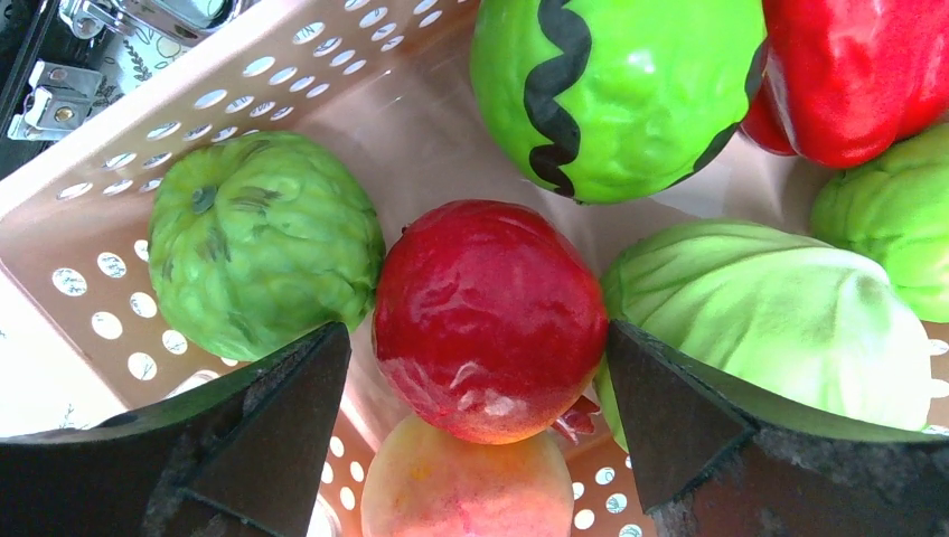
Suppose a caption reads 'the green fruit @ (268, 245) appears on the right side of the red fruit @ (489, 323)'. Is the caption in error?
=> Yes.
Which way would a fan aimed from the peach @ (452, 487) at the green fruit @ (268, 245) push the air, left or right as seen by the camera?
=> Left.
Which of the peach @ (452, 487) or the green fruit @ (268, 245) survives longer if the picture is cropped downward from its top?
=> The peach.
